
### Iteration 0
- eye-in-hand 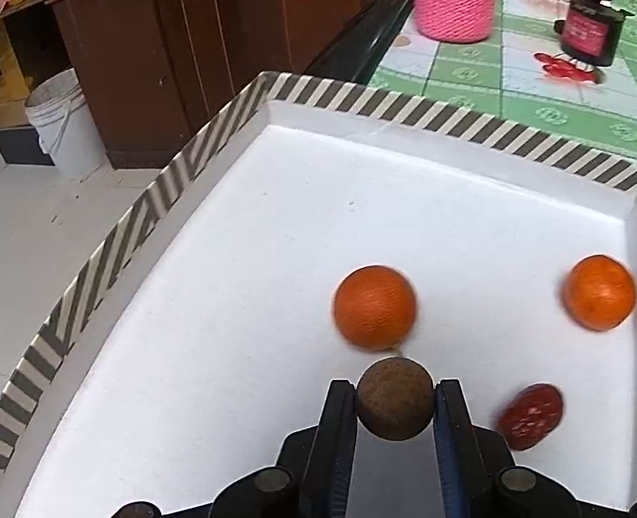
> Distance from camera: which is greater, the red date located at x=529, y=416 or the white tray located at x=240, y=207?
the white tray
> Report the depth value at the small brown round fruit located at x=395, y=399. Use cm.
about 10.6 cm
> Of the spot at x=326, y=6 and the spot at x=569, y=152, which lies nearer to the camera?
the spot at x=569, y=152

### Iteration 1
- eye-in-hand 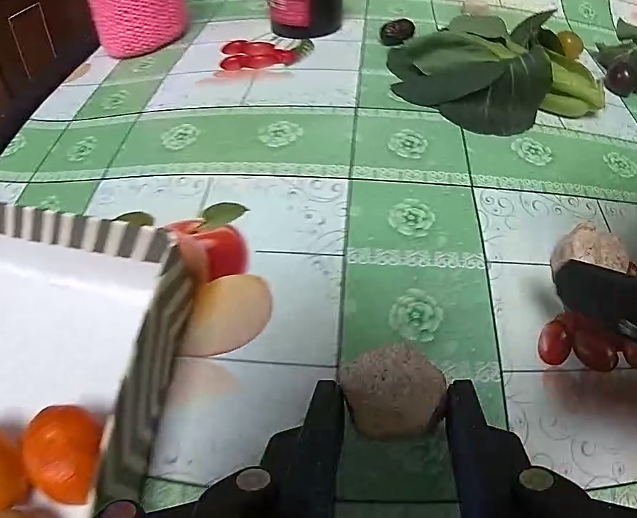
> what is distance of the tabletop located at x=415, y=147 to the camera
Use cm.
about 22.3 cm

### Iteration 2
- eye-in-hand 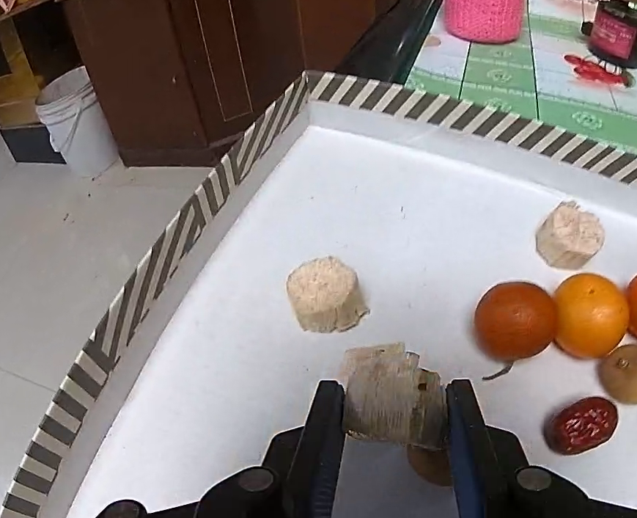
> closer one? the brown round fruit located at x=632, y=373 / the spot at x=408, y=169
the brown round fruit located at x=632, y=373
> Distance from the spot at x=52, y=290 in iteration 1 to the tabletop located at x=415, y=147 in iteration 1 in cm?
about 18.6 cm
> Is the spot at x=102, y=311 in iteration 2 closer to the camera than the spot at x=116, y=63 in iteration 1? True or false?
false
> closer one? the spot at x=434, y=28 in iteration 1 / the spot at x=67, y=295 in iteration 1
the spot at x=67, y=295 in iteration 1
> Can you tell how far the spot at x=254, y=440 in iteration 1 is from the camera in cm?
about 14.0 cm
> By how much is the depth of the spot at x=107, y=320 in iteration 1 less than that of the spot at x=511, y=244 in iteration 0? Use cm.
3.6 cm
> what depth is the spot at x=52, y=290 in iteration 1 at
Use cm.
about 17.2 cm
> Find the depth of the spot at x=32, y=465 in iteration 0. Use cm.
about 13.7 cm
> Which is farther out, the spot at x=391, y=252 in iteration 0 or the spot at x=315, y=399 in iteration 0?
the spot at x=391, y=252 in iteration 0
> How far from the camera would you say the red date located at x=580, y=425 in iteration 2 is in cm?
about 12.8 cm
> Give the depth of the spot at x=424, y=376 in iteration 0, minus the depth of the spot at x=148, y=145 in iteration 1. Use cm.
-12.7 cm
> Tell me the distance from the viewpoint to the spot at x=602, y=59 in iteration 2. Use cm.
about 34.0 cm
